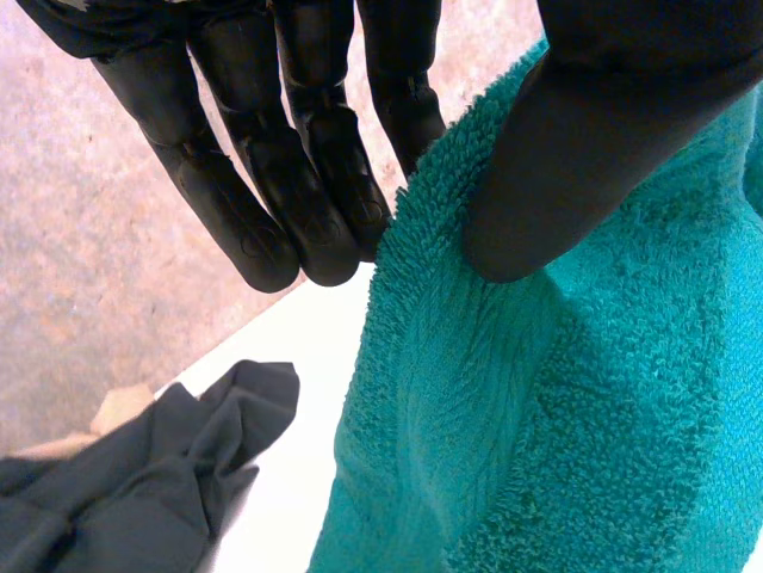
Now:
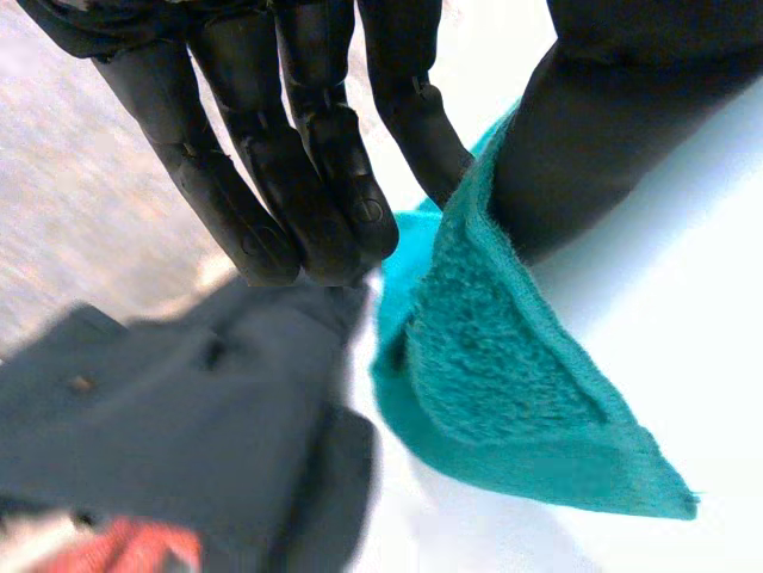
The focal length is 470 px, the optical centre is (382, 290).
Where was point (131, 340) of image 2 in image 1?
out of view
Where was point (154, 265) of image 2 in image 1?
[54, 388]
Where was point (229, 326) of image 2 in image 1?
[83, 511]
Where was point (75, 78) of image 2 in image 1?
[9, 205]
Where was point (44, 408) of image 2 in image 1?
out of view
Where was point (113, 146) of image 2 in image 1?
[35, 270]
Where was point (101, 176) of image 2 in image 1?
[15, 297]
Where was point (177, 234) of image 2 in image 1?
[86, 358]
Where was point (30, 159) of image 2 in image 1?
out of view
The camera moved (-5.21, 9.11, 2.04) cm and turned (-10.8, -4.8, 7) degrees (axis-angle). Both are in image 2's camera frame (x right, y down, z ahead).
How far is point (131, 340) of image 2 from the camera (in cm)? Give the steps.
In image 1: out of view, so can't triangulate
Depth by eye ≈ 38.7 cm
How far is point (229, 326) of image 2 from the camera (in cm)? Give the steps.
In image 1: (83, 511)
Lens distortion: small
Without the rotation = (83, 511) rotated by (10.8, 4.8, -7) degrees = (174, 432)
Disparity in y = 432 − 326 = 106 px
Pixels from centre = 432 − 290 = 142 px
Depth = (focal length × move down − pixels from centre × move ahead) ÷ disparity = (470 × 9.11 − 142 × 2.04) ÷ 106 = (4281.7 − 289.68) ÷ 106 = 3992.02 ÷ 106 = 37.7 cm
